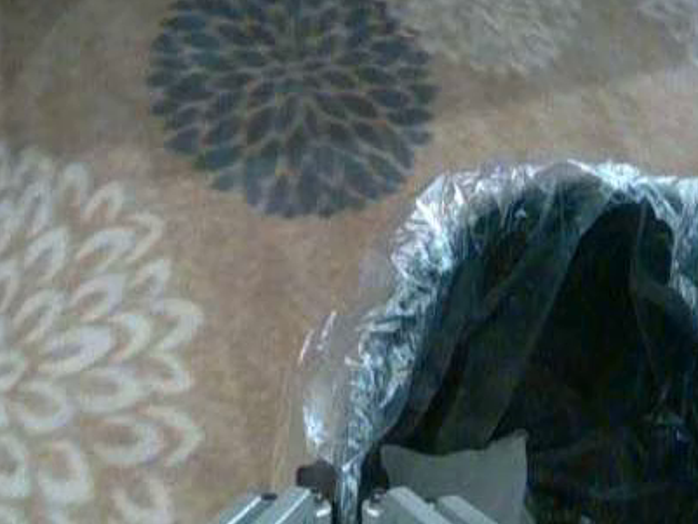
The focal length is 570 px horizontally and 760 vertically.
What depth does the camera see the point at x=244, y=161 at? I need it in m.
0.659 m
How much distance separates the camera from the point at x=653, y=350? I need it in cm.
23.9 cm
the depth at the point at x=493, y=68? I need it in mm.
805 mm
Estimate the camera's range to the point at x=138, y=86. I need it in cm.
68.1 cm
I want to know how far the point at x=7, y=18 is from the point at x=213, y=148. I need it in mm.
303 mm
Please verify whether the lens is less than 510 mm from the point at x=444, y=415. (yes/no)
yes
